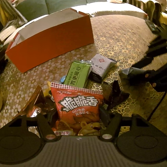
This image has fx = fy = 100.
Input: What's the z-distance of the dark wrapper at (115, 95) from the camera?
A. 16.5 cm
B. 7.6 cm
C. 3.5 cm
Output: A. 16.5 cm
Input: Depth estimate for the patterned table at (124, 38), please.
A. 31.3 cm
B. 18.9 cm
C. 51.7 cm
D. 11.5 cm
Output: A. 31.3 cm
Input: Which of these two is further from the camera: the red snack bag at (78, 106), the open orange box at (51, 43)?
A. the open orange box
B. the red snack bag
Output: A. the open orange box
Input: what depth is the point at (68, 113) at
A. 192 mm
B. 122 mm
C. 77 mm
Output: B. 122 mm
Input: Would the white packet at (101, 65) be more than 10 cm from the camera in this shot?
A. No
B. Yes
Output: B. Yes
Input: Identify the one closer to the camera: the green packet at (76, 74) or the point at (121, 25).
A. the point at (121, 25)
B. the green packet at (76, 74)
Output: B. the green packet at (76, 74)
